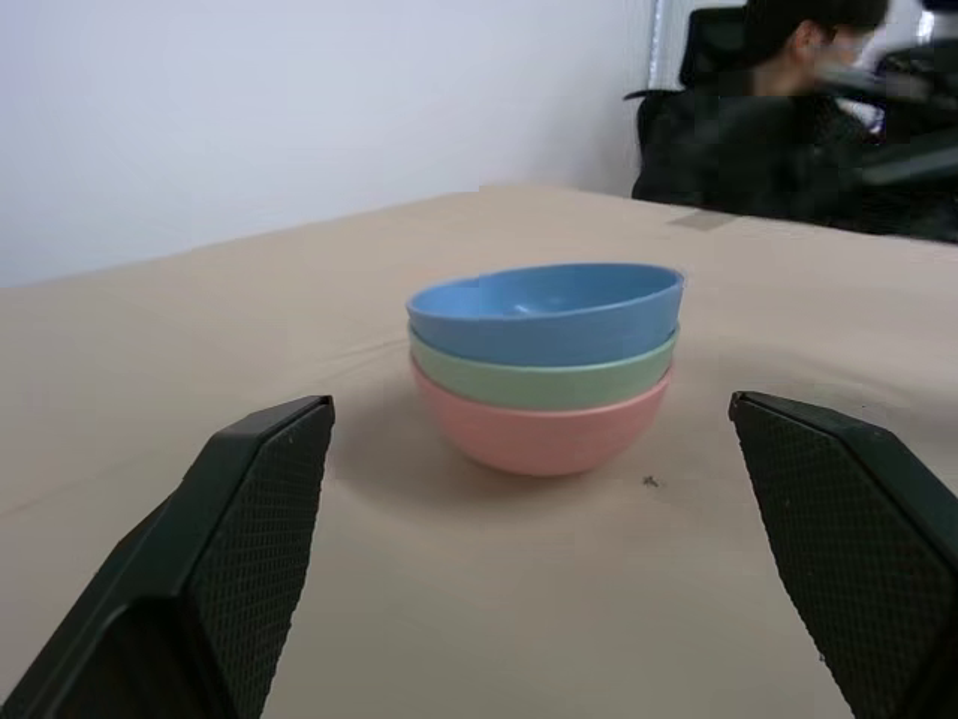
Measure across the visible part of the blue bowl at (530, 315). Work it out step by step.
Physical size ~ 12.1 cm
Endpoints: (409, 315), (677, 315)
Size in the image = 677 - 409 = 268 px
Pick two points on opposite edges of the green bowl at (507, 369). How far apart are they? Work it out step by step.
Physical size ~ 11.3 cm
Endpoints: (421, 369), (666, 371)
Size in the image = sqrt((666 - 421)**2 + (371 - 369)**2) = 245 px
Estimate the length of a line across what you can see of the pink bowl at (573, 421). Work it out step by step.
Physical size ~ 10.2 cm
Endpoints: (434, 417), (649, 424)
Size in the image = sqrt((649 - 434)**2 + (424 - 417)**2) = 215 px
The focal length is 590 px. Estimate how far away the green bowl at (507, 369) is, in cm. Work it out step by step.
Distance = focal length * physical size / size in the image = 590 * 11.3 / 245 = 27.2 cm
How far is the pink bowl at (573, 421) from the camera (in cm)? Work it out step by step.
Distance = focal length * physical size / size in the image = 590 * 10.2 / 215 = 28.0 cm
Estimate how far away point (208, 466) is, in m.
0.071
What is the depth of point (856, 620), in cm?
7.0
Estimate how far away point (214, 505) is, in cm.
6.4
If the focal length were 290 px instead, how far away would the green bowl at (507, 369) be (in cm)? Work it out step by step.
Distance = focal length * physical size / size in the image = 290 * 11.3 / 245 = 13.4 cm
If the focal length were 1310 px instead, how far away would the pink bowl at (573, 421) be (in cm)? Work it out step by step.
Distance = focal length * physical size / size in the image = 1310 * 10.2 / 215 = 62.1 cm
